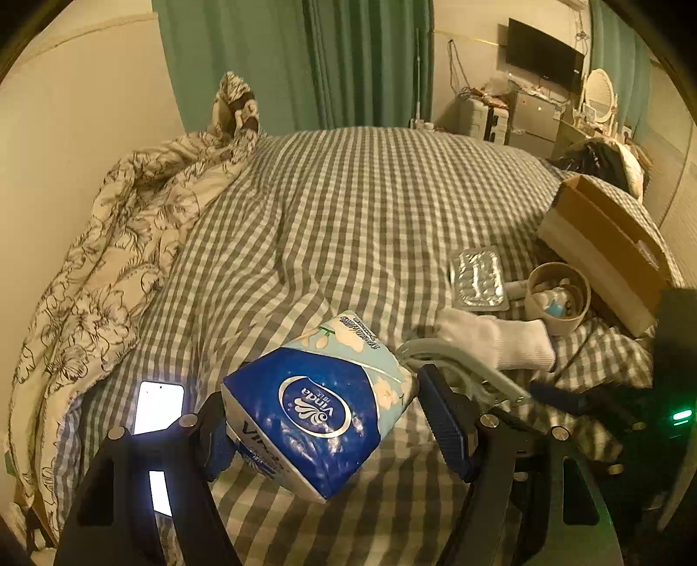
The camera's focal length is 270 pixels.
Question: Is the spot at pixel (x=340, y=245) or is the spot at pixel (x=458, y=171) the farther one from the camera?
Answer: The spot at pixel (x=458, y=171)

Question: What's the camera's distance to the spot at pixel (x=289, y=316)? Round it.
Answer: 22 cm

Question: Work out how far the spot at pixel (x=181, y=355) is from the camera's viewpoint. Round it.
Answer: 27 cm

